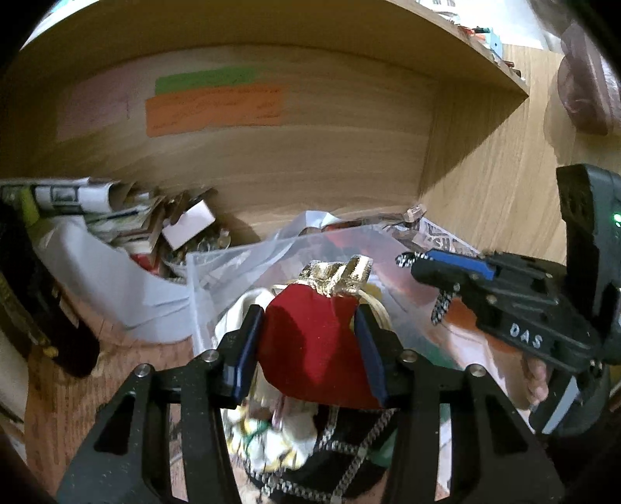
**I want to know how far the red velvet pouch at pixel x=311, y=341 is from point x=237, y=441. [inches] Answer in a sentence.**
The vector from the red velvet pouch at pixel x=311, y=341 to point x=237, y=441 has a length of 3.7 inches.

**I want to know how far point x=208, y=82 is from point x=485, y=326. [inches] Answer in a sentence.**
The vector from point x=208, y=82 to point x=485, y=326 has a length of 15.2 inches.

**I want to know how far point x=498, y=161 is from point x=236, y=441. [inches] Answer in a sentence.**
The vector from point x=498, y=161 to point x=236, y=441 has a length of 19.2 inches.

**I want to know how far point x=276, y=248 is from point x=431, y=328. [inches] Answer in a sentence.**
The vector from point x=276, y=248 to point x=431, y=328 has a length of 8.6 inches.

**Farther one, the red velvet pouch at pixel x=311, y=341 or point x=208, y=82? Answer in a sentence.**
Seen from the camera, of the red velvet pouch at pixel x=311, y=341 and point x=208, y=82 the further one is point x=208, y=82.

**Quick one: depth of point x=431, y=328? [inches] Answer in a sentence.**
In this image, the depth of point x=431, y=328 is roughly 10.3 inches.

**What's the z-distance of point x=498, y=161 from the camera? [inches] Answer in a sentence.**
In this image, the depth of point x=498, y=161 is roughly 11.3 inches.

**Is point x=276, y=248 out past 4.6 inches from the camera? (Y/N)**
Y

